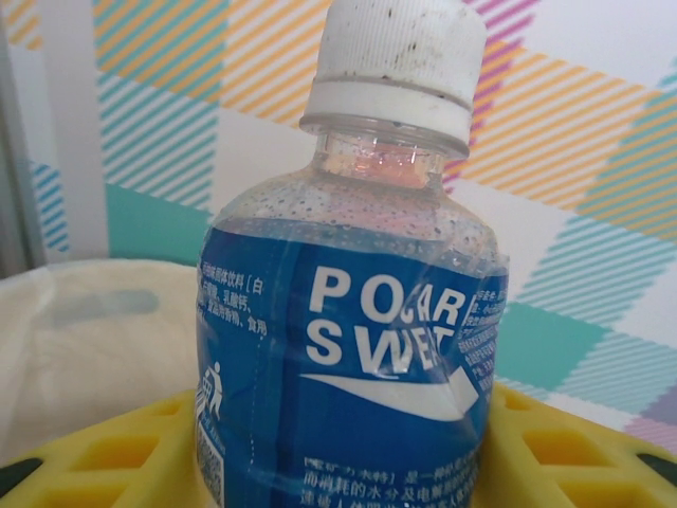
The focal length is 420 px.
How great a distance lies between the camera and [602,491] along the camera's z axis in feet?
0.19

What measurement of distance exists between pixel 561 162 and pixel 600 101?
0.138 ft

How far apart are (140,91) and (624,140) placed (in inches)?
12.87

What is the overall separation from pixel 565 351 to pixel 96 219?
1.402ft

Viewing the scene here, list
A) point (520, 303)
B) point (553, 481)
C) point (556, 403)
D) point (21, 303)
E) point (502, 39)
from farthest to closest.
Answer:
point (556, 403), point (520, 303), point (21, 303), point (502, 39), point (553, 481)

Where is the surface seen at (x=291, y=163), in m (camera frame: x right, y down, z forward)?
(-0.030, -0.067, 0.304)

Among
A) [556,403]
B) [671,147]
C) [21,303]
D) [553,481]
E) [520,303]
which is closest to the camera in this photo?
[553,481]

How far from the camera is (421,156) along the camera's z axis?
0.07 meters

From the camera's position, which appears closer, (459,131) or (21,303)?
(459,131)

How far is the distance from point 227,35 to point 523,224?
243 mm

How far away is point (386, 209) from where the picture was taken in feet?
0.20

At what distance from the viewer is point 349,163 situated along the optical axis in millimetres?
68

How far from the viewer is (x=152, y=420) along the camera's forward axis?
0.245ft

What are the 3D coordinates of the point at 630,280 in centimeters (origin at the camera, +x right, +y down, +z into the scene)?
(23.3, 2.0, 32.0)

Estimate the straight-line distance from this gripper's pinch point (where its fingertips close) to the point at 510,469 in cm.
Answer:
3.9

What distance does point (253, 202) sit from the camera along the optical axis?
7.1 cm

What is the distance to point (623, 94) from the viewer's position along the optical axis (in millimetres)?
252

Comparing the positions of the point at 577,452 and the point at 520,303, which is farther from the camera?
the point at 520,303

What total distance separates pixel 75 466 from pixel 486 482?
70 millimetres

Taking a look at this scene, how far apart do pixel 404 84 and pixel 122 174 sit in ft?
1.05

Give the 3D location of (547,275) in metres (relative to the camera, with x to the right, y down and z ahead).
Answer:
(0.171, 0.016, 0.328)

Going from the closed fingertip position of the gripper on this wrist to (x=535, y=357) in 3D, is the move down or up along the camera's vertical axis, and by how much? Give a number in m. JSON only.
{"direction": "down", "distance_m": 0.058}

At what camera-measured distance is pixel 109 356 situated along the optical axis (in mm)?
362

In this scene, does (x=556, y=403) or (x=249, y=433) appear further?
(x=556, y=403)

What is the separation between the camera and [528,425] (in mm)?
72

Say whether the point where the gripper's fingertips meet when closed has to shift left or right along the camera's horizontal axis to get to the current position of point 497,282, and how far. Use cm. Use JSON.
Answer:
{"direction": "right", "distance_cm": 2.5}

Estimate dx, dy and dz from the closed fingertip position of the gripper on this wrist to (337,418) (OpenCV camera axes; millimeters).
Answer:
(0, -14, -38)
